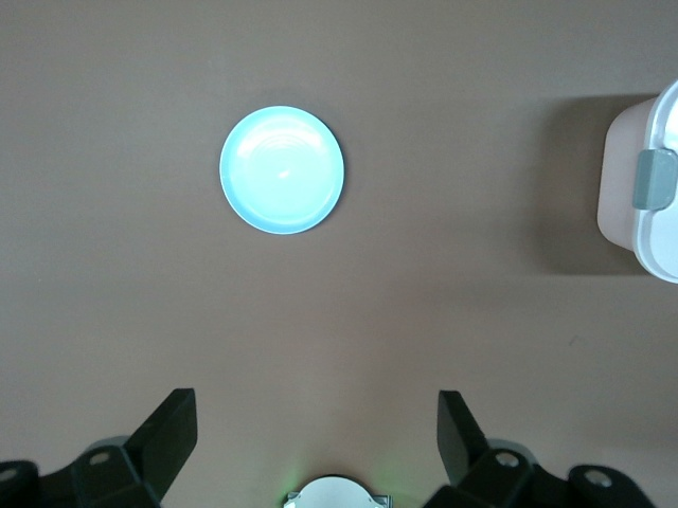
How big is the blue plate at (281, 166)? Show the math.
Real size ≈ 18.5 cm
Edge pixels: (237, 125), (326, 214)
Size in pixels = √((326 − 237)² + (214 − 125)²) = 126 px
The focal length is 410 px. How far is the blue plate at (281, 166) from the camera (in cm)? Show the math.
Distance = focal length × real size ÷ size in pixels = 410 × 18.5 ÷ 126 = 60.2 cm
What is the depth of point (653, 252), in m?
0.458
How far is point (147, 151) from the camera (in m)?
0.631
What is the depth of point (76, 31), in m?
0.601
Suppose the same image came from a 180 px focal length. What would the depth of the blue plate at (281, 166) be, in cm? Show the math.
Distance = focal length × real size ÷ size in pixels = 180 × 18.5 ÷ 126 = 26.4 cm
